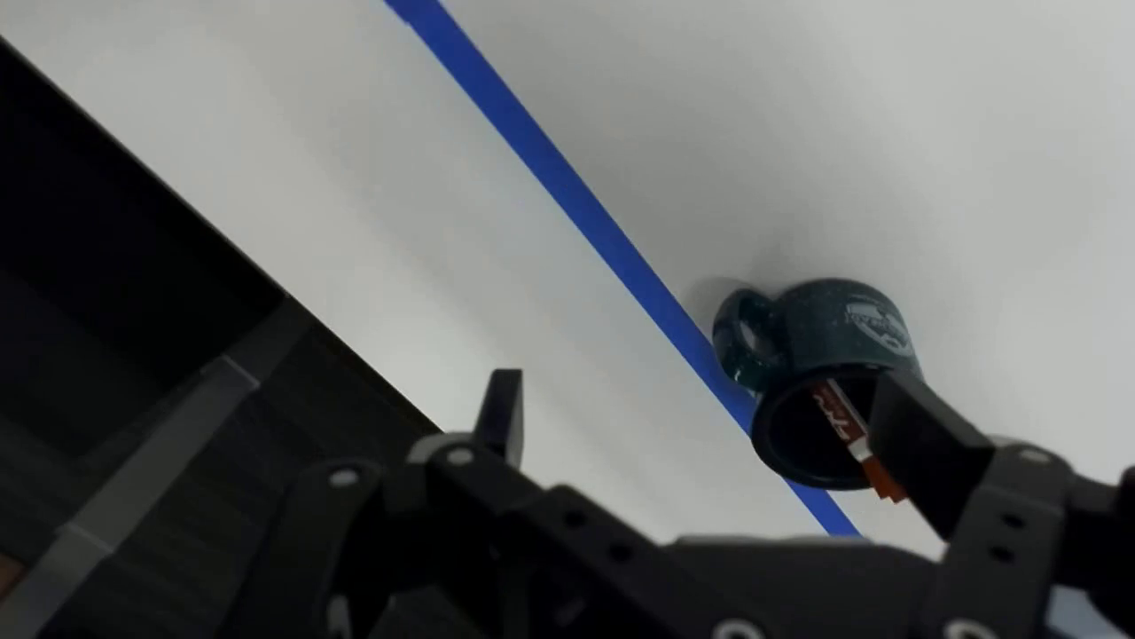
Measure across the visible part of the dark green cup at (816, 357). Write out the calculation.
Actual size ≈ 12.8 cm
Edges: (807, 282), (833, 489)
Size in the image = √((833 - 807)² + (489 - 282)²) = 209 px
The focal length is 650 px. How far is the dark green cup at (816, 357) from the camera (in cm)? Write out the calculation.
Distance from the camera = focal length × actual size / size in the image = 650 × 12.8 / 209 = 39.8 cm
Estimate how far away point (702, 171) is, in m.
0.388
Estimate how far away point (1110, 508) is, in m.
0.109
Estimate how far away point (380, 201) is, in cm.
44.9
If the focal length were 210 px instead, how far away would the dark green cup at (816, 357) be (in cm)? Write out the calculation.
Distance from the camera = focal length × actual size / size in the image = 210 × 12.8 / 209 = 12.9 cm
